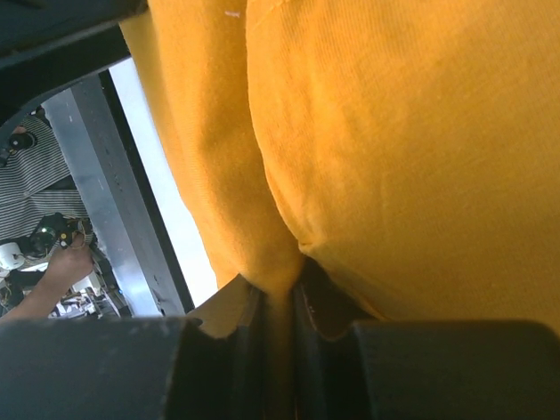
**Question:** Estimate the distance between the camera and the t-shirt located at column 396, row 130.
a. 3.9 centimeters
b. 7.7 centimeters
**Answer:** b

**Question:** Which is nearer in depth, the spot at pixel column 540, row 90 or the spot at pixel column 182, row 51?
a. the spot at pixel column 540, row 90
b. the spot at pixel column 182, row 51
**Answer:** a

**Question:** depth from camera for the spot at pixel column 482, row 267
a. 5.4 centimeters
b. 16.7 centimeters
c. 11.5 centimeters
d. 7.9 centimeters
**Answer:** d

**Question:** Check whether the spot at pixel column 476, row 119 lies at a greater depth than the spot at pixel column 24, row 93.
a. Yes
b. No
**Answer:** b

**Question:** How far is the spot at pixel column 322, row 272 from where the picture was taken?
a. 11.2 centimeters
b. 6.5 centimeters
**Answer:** a

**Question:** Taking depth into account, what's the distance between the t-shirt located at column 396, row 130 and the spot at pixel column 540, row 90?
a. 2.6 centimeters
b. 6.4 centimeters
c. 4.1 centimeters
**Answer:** a

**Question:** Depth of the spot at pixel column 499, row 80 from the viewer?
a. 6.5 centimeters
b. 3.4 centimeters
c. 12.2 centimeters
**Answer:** a

